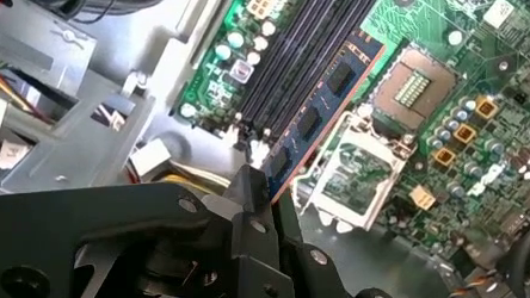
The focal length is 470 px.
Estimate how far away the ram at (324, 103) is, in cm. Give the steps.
True size ≈ 5.0 cm
Endpoints: (268, 186), (369, 38)
Size in pixels = √((369 − 268)² + (186 − 38)²) = 179 px
Depth = focal length × true size ÷ size in pixels = 470 × 5.0 ÷ 179 = 13.1 cm
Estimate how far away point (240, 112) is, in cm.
28.8
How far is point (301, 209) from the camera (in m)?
0.297
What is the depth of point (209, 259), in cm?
11.0
